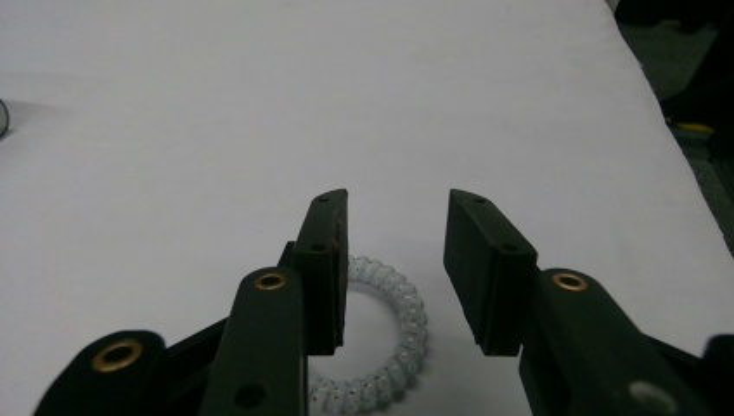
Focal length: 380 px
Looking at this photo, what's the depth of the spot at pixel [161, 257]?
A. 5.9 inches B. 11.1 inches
A. 5.9 inches
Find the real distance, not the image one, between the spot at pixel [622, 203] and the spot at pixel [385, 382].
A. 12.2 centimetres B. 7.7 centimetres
A. 12.2 centimetres
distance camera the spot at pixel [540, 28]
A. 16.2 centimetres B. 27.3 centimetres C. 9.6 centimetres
B. 27.3 centimetres
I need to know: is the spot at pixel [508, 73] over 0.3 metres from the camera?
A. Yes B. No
B. No
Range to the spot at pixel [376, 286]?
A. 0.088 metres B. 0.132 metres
B. 0.132 metres
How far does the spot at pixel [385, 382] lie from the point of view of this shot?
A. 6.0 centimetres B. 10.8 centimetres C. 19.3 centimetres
B. 10.8 centimetres
